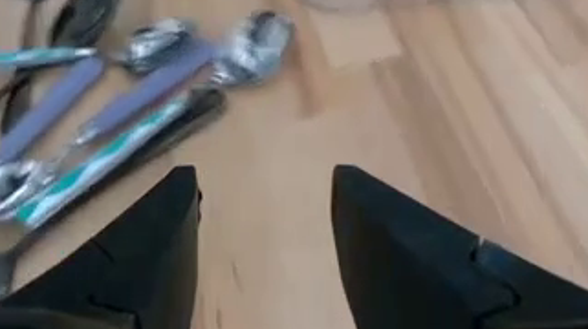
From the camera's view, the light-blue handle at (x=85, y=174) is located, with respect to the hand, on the left.
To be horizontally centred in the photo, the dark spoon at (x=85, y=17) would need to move right.
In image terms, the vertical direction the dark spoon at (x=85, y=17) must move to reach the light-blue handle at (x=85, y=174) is down.
